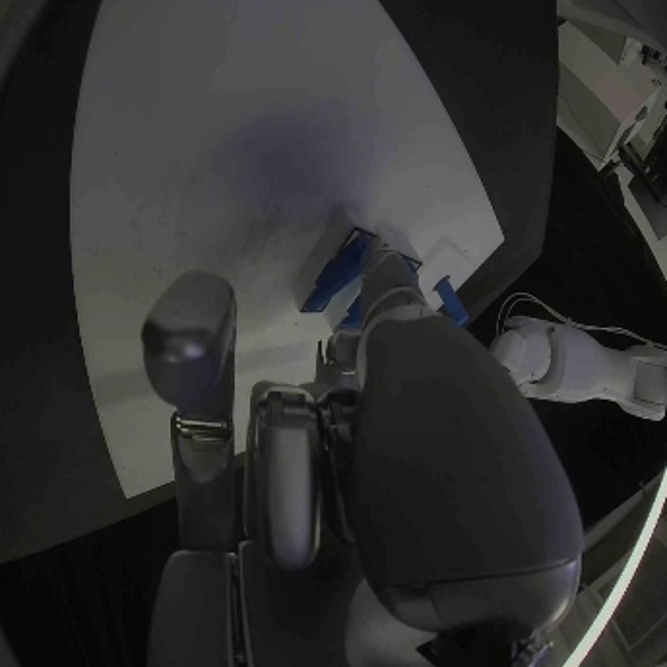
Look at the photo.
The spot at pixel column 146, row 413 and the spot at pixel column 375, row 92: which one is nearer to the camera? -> the spot at pixel column 375, row 92
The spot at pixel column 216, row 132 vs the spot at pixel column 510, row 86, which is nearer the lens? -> the spot at pixel column 216, row 132
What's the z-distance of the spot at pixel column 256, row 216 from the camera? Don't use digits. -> eleven centimetres
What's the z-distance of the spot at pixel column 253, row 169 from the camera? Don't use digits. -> nine centimetres
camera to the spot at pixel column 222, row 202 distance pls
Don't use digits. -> nine centimetres
